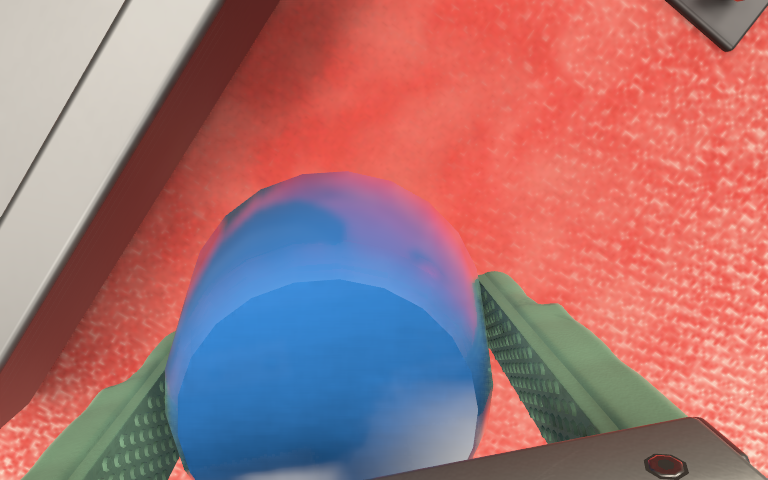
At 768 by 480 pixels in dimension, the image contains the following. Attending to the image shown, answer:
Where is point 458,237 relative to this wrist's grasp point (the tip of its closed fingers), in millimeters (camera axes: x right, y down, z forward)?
(37, -33, -20)

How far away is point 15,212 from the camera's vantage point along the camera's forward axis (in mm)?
207

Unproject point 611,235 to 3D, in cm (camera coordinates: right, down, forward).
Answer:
(13.6, -0.3, 31.5)

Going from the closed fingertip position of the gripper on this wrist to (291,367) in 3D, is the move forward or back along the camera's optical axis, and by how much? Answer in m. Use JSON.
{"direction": "back", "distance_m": 0.073}

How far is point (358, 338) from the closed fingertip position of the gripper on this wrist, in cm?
7.5

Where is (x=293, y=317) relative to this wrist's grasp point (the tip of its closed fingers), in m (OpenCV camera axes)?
(-0.004, -0.016, -0.076)

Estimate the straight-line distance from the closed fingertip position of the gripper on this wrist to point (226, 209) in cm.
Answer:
14.6

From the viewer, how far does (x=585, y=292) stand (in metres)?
0.323

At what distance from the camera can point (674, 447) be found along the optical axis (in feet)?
0.218

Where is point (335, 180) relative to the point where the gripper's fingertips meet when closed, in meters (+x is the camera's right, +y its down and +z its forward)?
(0.000, -0.049, -0.030)

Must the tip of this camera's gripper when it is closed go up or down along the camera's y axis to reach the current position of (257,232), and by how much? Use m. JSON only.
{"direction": "up", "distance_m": 0.034}

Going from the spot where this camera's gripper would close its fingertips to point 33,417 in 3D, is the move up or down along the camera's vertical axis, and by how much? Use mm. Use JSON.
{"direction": "down", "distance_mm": 75}

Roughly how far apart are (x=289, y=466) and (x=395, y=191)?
0.079m

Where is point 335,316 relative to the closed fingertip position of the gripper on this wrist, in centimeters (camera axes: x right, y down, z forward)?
(0.4, -1.7, -7.5)

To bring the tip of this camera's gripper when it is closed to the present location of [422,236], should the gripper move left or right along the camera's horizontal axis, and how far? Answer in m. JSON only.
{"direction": "right", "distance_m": 0.024}

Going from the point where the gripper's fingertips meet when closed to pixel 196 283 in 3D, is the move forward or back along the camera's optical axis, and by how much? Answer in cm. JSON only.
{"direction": "back", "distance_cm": 5.2}

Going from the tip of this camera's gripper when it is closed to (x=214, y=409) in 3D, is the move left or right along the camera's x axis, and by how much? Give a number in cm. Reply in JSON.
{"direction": "left", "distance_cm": 2.1}

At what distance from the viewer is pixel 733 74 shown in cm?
29.8

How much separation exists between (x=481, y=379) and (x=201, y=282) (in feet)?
0.225

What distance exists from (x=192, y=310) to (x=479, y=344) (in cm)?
6.4
